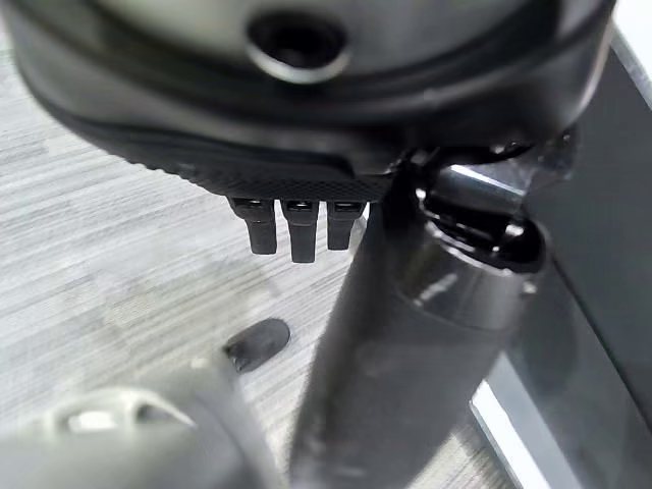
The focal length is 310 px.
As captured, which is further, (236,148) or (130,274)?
(130,274)

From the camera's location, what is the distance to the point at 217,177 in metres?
0.070

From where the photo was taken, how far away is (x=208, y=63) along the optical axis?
0.146 feet

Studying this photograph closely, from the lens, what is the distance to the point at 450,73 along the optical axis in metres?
0.045

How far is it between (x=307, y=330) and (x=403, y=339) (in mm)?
528

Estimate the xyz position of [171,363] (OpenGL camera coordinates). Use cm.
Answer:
(-28.4, -17.9, -51.9)

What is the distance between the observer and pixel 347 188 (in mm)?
74

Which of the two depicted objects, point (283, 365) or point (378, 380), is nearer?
point (378, 380)

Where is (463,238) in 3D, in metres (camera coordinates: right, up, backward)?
(0.024, 0.003, -0.060)

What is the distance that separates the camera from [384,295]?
0.217 ft

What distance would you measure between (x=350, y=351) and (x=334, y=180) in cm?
4.1

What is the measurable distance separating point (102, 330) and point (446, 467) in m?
0.656

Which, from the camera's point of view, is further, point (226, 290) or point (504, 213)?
point (226, 290)

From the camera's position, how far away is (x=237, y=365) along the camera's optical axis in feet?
1.726

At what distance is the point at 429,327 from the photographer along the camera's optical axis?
0.062 meters

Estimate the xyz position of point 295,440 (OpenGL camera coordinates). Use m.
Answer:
(-0.014, -0.058, -0.098)

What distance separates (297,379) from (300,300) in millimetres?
141

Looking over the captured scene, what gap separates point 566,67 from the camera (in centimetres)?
4.3

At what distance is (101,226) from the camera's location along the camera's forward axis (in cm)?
54.2

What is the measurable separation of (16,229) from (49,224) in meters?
0.048

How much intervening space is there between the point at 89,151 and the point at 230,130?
2.259ft
